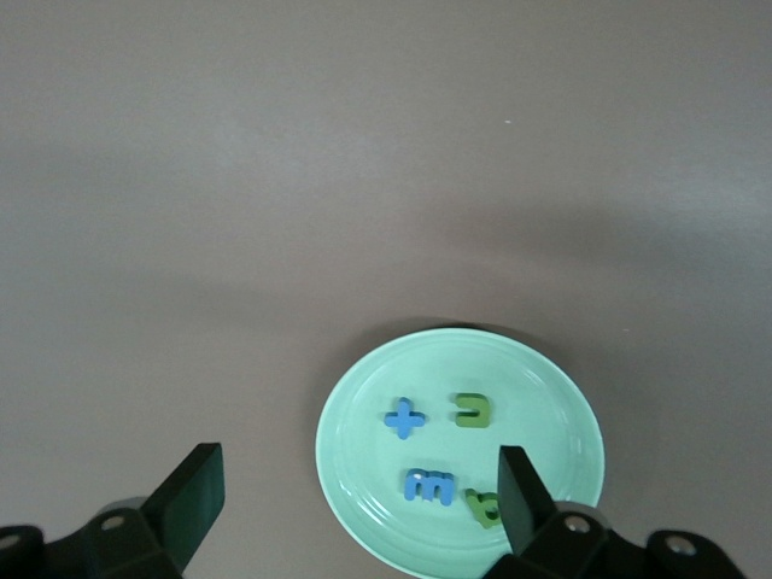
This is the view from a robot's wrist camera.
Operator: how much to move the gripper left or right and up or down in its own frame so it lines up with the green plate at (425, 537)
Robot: Right: 3.8 cm and down: 14.5 cm
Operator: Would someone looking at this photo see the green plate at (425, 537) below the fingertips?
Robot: Yes
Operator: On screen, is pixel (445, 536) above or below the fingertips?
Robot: Below
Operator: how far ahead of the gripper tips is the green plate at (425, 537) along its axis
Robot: 18.8 cm
